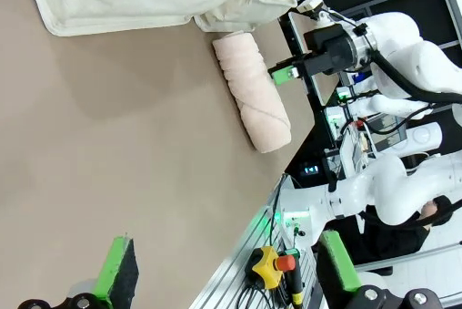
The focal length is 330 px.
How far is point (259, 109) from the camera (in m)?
0.551
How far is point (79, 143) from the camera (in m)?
0.280
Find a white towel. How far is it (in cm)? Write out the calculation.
Pixel: (262, 109)
Edge pixels: (231, 35), (277, 149)
Apparent size = √((277 − 231)² + (149 − 35)²) = 123 px
Actual size ≈ 21.1 cm
Distance from the camera = focal length × actual size ÷ apparent size = 330 × 21.1 ÷ 123 = 56.6 cm
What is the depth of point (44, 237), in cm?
22.5
